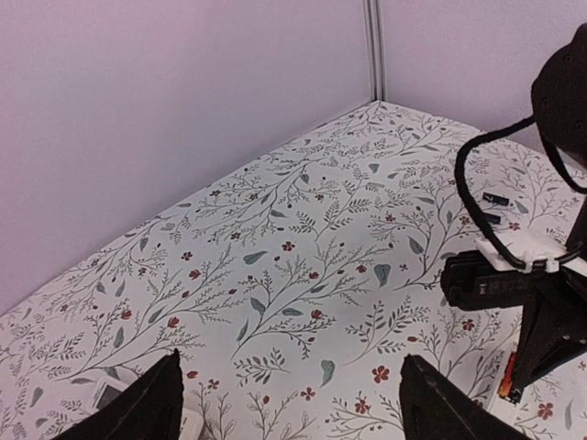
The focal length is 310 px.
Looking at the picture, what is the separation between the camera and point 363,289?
331mm

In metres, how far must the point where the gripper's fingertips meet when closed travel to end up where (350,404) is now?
0.189

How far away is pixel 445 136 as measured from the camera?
1.858ft

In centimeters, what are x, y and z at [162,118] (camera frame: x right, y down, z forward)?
(-20.7, -15.7, 46.1)

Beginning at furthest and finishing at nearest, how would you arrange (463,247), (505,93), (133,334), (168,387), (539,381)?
(505,93) → (463,247) → (133,334) → (539,381) → (168,387)

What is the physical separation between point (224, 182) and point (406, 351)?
0.411m

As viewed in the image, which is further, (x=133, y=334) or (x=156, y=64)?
(x=156, y=64)

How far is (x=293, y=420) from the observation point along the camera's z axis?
23.3cm

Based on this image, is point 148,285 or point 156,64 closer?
point 148,285

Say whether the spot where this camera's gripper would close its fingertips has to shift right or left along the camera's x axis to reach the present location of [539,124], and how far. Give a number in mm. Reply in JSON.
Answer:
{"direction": "right", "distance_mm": 126}

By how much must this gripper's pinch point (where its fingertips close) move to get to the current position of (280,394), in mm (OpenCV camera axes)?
(-10, 111, 160)

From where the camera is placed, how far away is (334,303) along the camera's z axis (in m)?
0.323

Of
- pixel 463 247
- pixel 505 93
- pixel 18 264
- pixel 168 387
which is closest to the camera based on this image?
pixel 168 387

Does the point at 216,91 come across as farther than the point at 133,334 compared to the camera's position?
Yes

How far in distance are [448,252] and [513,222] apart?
0.406 ft

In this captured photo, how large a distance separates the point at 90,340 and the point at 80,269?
15.6cm

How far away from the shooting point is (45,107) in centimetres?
32.9

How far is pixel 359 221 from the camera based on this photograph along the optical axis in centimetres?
41.5

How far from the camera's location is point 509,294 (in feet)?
0.442

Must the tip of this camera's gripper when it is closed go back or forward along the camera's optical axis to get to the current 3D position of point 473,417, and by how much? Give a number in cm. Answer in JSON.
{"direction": "back", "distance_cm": 4.0}

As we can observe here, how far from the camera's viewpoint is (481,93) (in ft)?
1.885

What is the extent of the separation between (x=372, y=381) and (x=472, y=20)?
687 mm

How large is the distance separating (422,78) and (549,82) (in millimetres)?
654

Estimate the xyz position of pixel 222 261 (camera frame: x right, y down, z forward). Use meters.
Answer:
(-0.089, 0.059, 0.398)

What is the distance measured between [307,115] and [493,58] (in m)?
0.438

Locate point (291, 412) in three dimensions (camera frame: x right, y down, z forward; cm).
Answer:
(0.0, 17.4, 23.9)

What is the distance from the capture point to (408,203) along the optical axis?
42.9 cm
